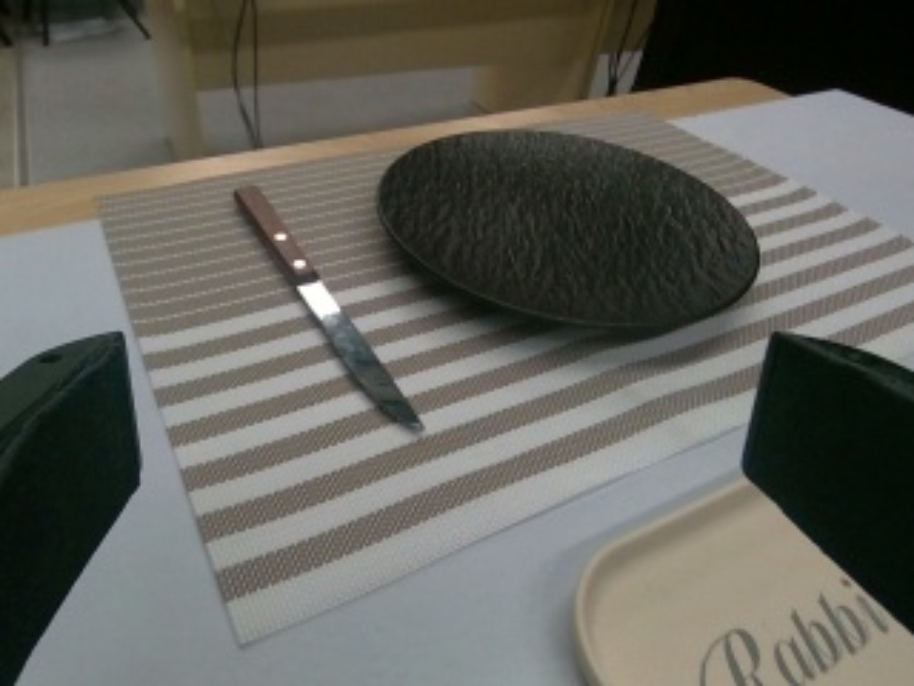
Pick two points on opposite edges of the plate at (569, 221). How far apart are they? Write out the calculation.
Physical size ~ 20.2 cm
Edges: (379, 199), (757, 257)
Size in pixels = sqrt((757 - 379)**2 + (257 - 199)**2) = 382 px
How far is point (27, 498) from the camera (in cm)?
6.5
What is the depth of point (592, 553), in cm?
21.5
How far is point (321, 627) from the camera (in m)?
0.19
